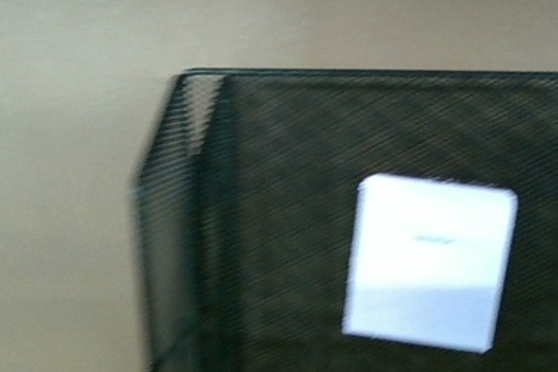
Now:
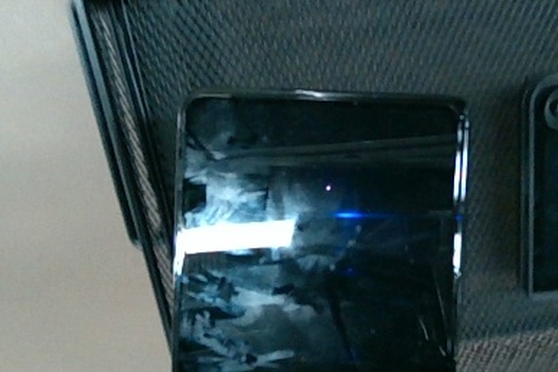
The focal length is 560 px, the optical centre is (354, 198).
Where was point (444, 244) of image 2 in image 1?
out of view
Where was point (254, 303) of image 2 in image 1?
out of view
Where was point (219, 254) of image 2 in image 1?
out of view
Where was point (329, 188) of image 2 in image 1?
out of view
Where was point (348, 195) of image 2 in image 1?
out of view
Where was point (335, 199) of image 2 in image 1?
out of view
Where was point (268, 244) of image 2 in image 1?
out of view
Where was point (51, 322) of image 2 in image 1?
out of view
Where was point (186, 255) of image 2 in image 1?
out of view
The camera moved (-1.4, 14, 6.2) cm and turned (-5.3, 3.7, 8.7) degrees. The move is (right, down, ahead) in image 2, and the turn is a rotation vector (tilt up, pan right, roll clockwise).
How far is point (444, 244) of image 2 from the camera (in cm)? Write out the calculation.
Match in image 1: out of view, so can't triangulate
Estimated depth ≈ 13.7 cm
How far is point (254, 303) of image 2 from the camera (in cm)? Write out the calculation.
Match in image 1: out of view, so can't triangulate
Estimated depth ≈ 13.9 cm
